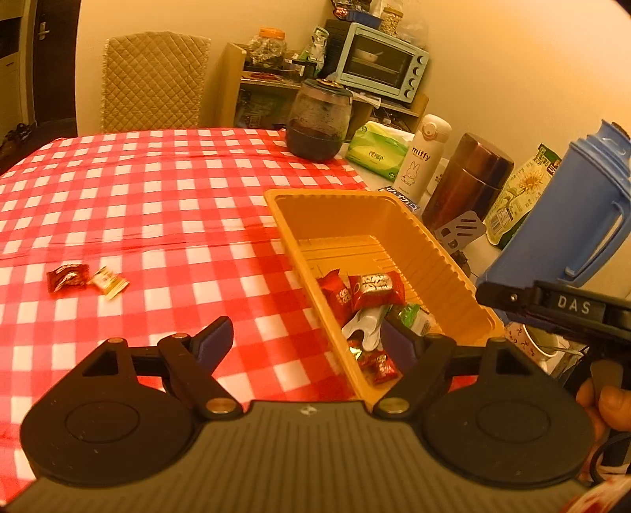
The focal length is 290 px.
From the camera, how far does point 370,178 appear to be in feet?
2.060

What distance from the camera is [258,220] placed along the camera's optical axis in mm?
411

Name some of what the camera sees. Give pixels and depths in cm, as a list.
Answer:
- tray [442,261]: 35.7 cm

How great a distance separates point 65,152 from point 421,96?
1441 millimetres

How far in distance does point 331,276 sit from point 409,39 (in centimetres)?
135.7

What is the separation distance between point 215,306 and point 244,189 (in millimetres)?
230

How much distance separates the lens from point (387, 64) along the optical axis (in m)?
1.130

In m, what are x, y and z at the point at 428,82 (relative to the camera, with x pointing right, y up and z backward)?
(0.592, 0.812, -1.182)

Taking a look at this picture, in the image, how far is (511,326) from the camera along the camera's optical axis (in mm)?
316

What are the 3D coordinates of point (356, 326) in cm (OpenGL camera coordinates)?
(5.0, -7.8, -28.7)

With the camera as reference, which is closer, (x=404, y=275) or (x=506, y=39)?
(x=404, y=275)

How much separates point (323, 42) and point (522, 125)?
895mm

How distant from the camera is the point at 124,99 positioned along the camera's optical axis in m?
0.871

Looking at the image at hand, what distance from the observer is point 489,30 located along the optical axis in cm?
77.2

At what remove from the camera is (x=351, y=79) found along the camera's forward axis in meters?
1.112

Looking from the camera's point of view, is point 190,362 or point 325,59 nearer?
point 190,362

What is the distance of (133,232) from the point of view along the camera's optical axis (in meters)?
0.332
